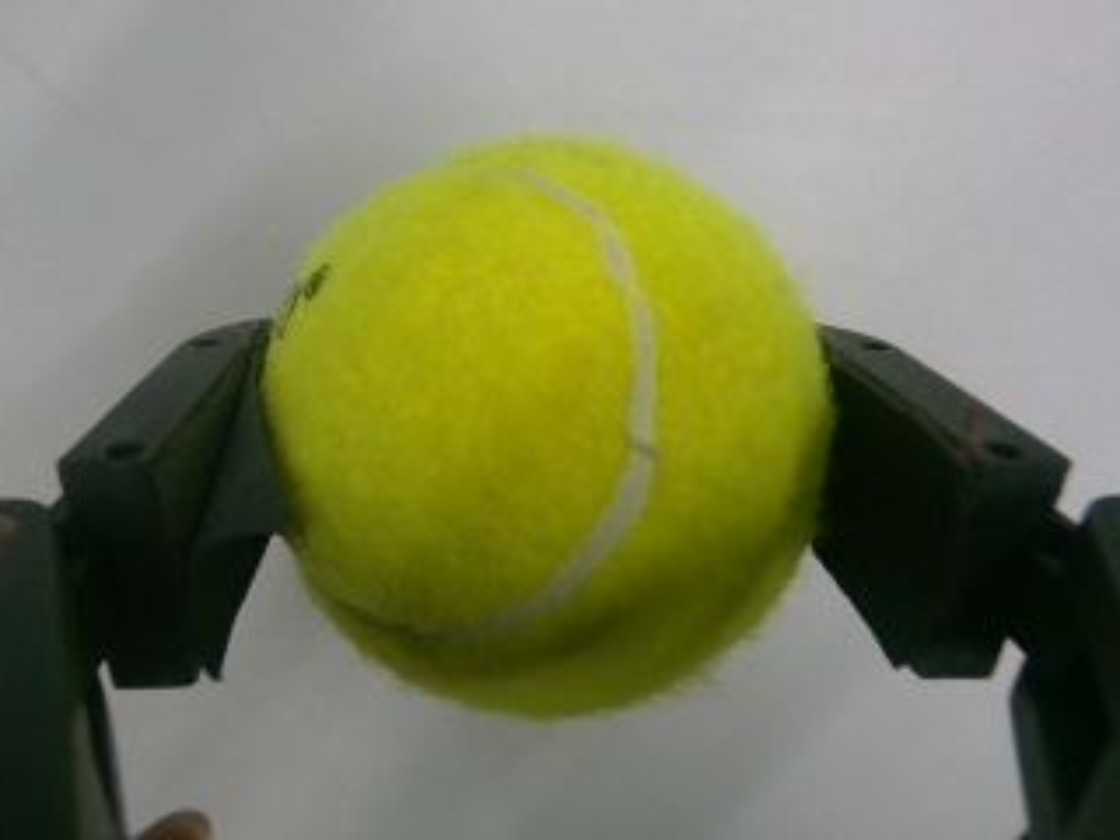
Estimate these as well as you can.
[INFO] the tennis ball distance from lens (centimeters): 7.8
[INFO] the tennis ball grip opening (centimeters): 6.6
